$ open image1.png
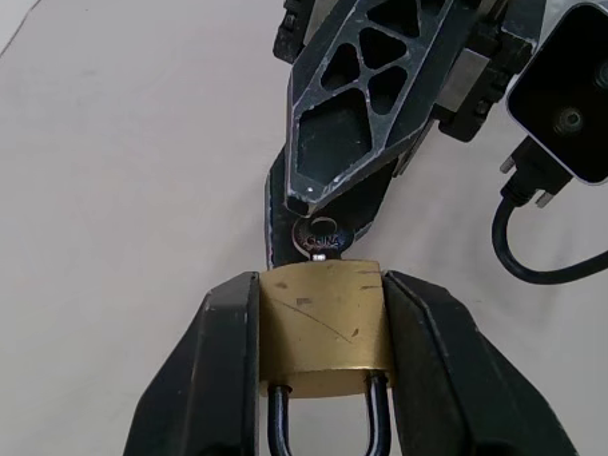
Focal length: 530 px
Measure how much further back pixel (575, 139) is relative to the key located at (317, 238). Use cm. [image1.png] 4.6 centimetres behind.
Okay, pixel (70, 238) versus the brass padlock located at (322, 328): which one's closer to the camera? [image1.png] The brass padlock located at (322, 328), I think.
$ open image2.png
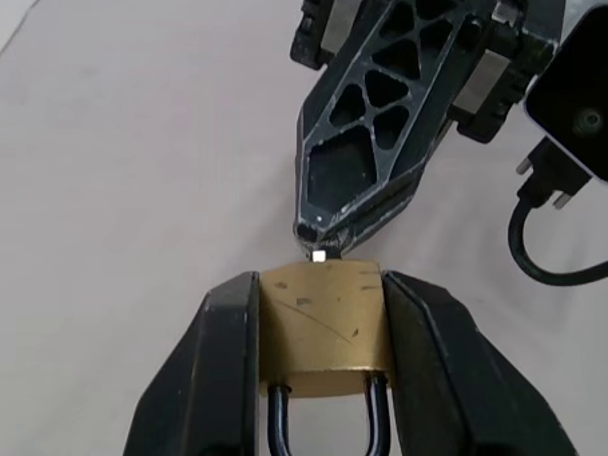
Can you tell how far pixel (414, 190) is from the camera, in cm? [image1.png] Around 28.7 centimetres.
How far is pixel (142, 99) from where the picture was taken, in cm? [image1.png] It's about 33.6 centimetres away.
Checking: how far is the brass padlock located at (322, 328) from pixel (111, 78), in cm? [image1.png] Approximately 31.7 centimetres.
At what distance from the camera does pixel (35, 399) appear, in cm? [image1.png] It's about 19.2 centimetres away.
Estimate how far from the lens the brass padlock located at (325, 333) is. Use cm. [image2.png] Around 9.3 centimetres.
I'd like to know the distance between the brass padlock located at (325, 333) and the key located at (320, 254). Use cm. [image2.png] I'd say 1.6 centimetres.
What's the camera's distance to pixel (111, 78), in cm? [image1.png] The camera is 35.5 centimetres from pixel (111, 78).
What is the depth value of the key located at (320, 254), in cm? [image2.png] Maybe 10.1 centimetres.
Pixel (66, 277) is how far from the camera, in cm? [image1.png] I'd estimate 23.4 centimetres.
